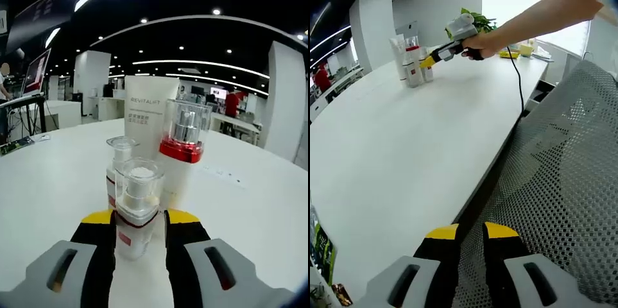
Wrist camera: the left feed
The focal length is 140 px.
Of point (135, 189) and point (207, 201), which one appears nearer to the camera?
point (135, 189)

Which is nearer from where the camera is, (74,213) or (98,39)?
(74,213)

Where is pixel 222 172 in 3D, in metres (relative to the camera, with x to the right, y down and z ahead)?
(0.202, 0.053, 0.357)

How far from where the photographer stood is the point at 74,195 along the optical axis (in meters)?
0.207

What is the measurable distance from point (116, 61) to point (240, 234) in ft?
21.000

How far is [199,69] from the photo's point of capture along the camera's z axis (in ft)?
16.107

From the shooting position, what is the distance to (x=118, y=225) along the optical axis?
99mm

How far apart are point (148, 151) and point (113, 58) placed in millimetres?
6112

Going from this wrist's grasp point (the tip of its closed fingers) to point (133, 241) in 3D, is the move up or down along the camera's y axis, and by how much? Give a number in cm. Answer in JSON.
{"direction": "down", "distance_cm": 2.7}

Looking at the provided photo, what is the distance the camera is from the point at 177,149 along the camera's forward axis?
10.5 centimetres

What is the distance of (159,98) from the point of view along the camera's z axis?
12.1 centimetres

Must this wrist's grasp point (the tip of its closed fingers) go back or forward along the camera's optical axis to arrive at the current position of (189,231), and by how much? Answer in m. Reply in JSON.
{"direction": "back", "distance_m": 0.052}

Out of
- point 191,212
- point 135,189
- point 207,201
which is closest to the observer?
point 135,189

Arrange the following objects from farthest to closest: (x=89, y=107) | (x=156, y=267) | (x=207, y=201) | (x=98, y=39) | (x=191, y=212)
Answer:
(x=89, y=107), (x=98, y=39), (x=207, y=201), (x=191, y=212), (x=156, y=267)

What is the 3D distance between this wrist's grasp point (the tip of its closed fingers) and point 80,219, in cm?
12.1

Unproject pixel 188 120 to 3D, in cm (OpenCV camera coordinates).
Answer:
(2.7, -2.6, 10.1)

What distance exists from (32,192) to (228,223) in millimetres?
369

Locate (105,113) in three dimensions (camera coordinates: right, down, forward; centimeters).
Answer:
(-135.2, -115.8, 354.4)

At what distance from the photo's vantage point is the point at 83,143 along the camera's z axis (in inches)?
16.50

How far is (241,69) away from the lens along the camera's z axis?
3.286 m

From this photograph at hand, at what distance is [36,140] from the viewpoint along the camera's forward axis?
0.389 metres

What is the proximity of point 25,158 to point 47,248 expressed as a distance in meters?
0.312

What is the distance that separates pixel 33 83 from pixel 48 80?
5.805m

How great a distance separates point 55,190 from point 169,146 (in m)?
0.234

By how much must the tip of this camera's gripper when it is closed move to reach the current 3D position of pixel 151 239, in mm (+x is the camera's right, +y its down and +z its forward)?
(2, 64, 32)

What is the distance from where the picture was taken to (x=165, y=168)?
0.379 feet

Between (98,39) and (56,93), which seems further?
(56,93)
